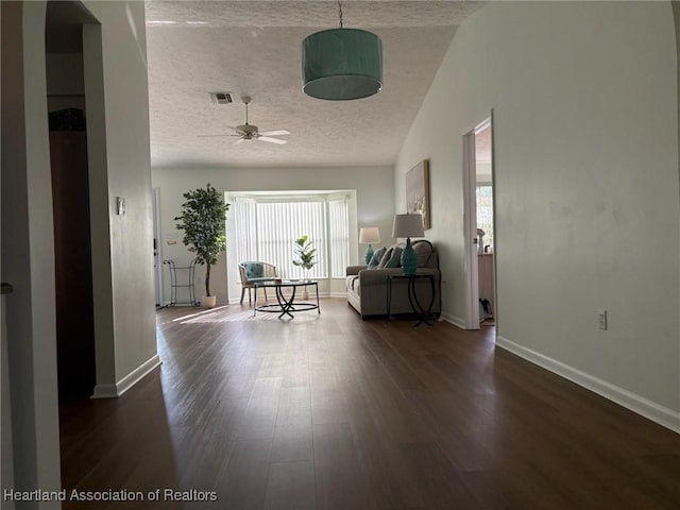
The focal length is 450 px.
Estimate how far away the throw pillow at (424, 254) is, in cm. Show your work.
Endpoints: (422, 240), (422, 267)
True size ≈ 36.6 cm
Size in the image = 267 - 240 = 27 px
Depth = focal length · true size / size in the image = 450 · 36.6 / 27 = 610.0 cm
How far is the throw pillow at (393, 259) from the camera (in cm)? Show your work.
Endpoints: (396, 247), (396, 267)
True size ≈ 28.9 cm
Size in the image = 267 - 247 = 20 px
Depth = focal length · true size / size in the image = 450 · 28.9 / 20 = 650.2 cm
